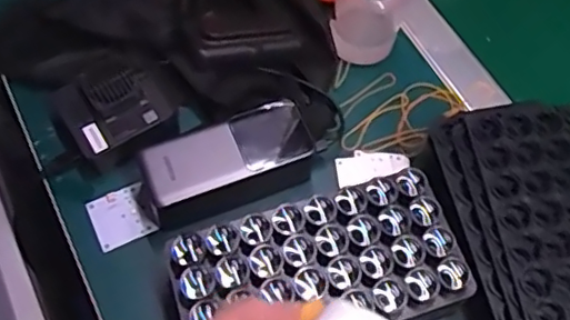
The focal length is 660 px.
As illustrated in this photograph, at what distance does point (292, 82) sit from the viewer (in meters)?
0.568

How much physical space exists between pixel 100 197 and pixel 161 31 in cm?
14.8

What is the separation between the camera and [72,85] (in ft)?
1.772

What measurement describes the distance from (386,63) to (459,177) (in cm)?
15.7

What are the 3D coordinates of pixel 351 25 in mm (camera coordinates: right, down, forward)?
(60, -121, 586)

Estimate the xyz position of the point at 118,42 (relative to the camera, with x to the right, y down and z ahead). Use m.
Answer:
(-0.142, -0.101, 0.563)

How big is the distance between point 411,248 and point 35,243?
1.154 feet

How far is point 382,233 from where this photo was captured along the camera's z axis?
46.0cm

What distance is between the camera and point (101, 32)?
0.565 metres

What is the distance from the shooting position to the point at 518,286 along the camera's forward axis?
452 millimetres

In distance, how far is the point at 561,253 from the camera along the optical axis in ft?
1.496

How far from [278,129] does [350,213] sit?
90mm

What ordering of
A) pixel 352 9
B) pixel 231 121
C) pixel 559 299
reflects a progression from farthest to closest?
pixel 352 9, pixel 231 121, pixel 559 299

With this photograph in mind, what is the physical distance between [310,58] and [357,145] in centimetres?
8.7

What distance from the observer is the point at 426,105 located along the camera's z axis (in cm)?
58.7

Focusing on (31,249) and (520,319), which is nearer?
(520,319)

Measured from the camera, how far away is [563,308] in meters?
0.441

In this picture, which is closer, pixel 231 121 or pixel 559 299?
pixel 559 299

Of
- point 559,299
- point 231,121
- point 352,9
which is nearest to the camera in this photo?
point 559,299

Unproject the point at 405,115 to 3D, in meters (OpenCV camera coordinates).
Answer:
(0.106, -0.040, 0.582)

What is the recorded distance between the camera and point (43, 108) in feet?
1.817

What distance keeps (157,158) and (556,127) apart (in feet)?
0.988

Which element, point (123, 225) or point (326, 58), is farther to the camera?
point (326, 58)
